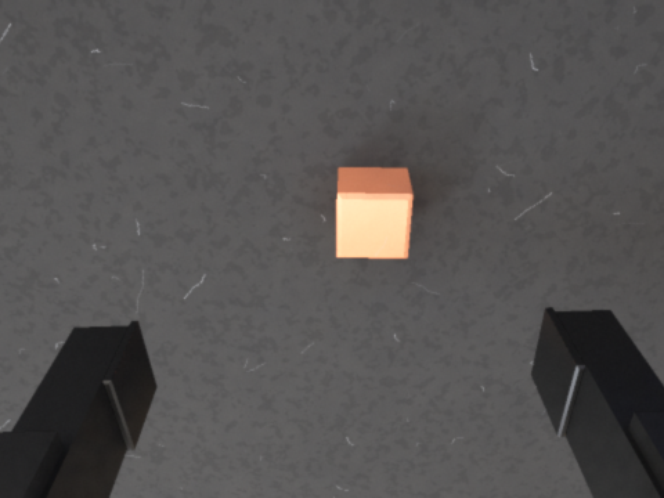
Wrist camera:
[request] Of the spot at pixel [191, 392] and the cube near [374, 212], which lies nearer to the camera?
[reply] the cube near [374, 212]
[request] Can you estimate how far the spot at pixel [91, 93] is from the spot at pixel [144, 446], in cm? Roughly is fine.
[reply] 15 cm
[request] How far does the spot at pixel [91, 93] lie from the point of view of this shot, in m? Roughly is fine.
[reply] 0.16 m
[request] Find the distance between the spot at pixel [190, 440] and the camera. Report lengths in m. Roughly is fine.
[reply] 0.24 m
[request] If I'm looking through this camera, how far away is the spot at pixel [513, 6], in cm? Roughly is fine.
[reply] 15 cm
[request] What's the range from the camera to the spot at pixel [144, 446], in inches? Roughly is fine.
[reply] 9 in
